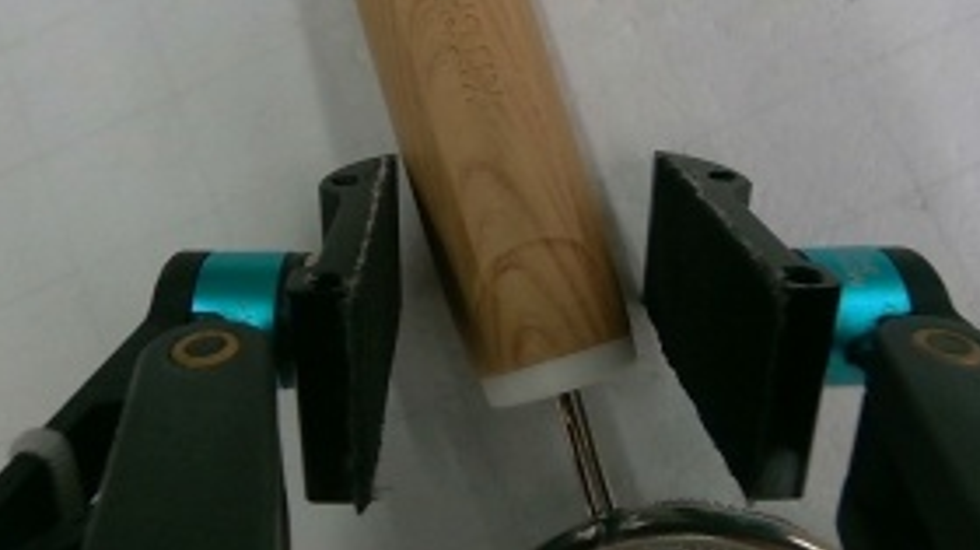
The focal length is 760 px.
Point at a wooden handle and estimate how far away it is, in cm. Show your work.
Location: (495, 169)
Edge pixels: (387, 94), (544, 45)
Size in pixels = sqrt((544 - 387)**2 + (94 - 45)**2) = 164 px
Physical size ~ 2.1 cm
Distance from the camera = focal length * physical size / size in pixels = 760 * 2.1 / 164 = 9.7 cm
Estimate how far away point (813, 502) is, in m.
0.089
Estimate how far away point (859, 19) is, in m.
0.108
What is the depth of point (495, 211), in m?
0.090
